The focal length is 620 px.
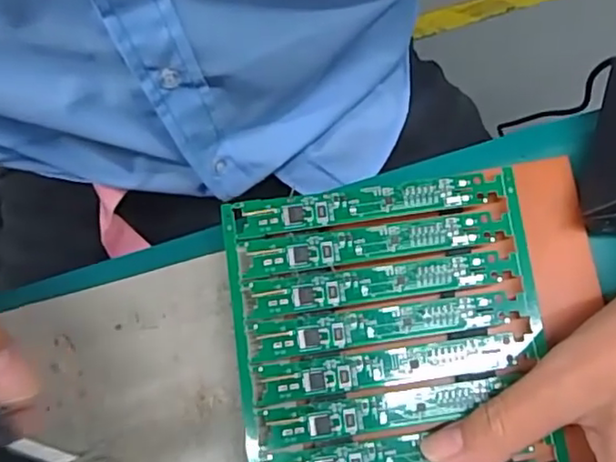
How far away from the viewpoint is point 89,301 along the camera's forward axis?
269mm

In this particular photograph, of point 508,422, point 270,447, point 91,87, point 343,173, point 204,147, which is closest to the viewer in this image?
point 508,422

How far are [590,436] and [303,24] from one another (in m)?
0.266

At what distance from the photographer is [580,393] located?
0.613ft

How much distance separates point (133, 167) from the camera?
0.437 metres

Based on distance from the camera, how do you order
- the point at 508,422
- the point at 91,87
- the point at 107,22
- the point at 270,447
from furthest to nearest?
the point at 91,87
the point at 107,22
the point at 270,447
the point at 508,422

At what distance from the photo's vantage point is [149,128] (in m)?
0.395

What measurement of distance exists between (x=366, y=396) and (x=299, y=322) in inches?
1.55

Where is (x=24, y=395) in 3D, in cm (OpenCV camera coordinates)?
(-8.2, 4.9, 18.8)

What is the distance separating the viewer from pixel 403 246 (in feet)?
0.821

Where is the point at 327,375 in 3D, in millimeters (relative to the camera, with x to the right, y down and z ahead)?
(9, 57, 239)

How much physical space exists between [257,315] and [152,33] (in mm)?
163

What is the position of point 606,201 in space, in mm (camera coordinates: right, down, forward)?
(119, -11, 234)

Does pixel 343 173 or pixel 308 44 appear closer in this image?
pixel 308 44

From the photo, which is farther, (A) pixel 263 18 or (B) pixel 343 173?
(B) pixel 343 173

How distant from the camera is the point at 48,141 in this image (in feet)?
1.450

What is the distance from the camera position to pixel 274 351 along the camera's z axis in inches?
9.58

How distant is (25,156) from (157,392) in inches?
10.29

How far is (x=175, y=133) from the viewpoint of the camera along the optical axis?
0.388m

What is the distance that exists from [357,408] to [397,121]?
0.293 metres

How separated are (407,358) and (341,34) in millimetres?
223

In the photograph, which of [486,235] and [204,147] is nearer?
[486,235]

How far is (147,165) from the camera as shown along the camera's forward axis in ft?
1.421
